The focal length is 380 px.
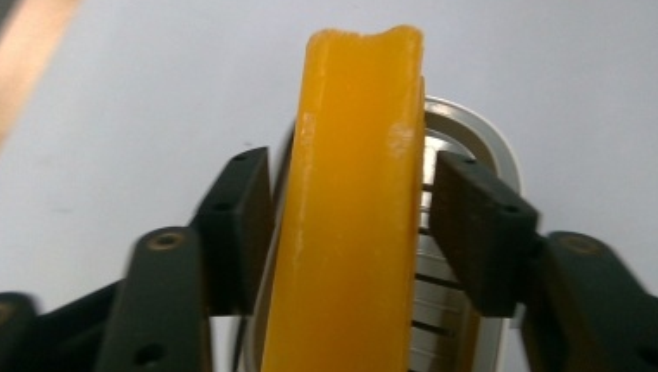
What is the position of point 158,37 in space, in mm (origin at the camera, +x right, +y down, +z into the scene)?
(-97, -84, 211)

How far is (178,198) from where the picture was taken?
19.1 centimetres

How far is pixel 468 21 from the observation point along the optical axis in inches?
7.58

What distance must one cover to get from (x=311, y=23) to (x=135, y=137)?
0.11 m

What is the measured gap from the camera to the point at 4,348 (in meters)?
0.05

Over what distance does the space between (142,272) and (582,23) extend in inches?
8.71

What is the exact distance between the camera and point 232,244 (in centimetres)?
7.7

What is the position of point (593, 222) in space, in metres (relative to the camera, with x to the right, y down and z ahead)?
(0.119, 0.016, 0.168)

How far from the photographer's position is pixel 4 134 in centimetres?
21.0

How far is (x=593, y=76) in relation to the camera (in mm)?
180

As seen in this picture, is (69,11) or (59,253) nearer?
(59,253)

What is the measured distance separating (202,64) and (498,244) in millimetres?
183

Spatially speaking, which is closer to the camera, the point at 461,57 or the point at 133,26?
the point at 461,57

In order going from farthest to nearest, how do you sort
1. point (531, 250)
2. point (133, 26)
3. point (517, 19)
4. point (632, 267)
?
point (133, 26)
point (517, 19)
point (632, 267)
point (531, 250)

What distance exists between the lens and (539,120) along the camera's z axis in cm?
17.9

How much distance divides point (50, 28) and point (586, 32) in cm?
29.6

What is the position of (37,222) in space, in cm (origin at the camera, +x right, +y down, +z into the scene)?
(-15.5, 1.9, 19.6)

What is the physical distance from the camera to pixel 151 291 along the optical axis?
61mm

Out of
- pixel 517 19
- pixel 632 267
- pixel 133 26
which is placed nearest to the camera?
pixel 632 267

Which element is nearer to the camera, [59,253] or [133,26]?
[59,253]

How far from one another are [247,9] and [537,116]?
162 mm

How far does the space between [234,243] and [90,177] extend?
6.39 inches

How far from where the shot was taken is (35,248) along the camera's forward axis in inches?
7.60
